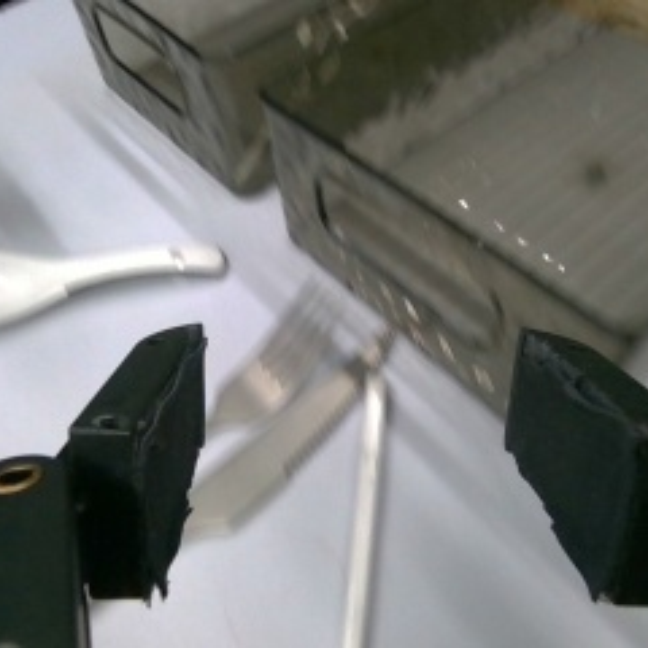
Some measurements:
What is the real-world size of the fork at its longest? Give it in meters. Roughly 0.065 m.
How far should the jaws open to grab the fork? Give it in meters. Roughly 0.021 m.
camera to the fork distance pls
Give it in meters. Roughly 0.224 m.
